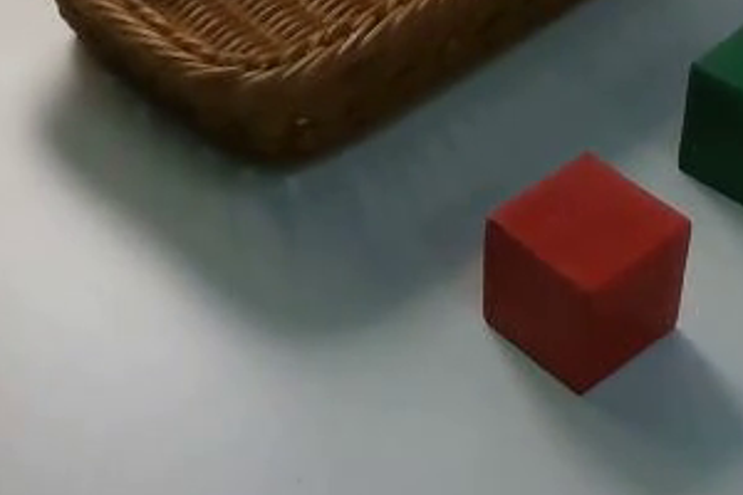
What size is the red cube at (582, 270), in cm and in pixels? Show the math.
Physical size ≈ 6.8 cm
Endpoints: (522, 350), (644, 190)
Apparent size = sqrt((644 - 522)^2 + (350 - 190)^2) = 201 px
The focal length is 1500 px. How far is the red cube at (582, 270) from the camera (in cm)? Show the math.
Distance from the camera = focal length * physical size / apparent size = 1500 * 6.8 / 201 = 50.7 cm
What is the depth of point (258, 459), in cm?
49.4
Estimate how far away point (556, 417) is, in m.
0.504
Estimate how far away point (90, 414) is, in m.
0.508
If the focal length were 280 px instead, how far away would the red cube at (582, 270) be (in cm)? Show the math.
Distance from the camera = focal length * physical size / apparent size = 280 * 6.8 / 201 = 9.5 cm
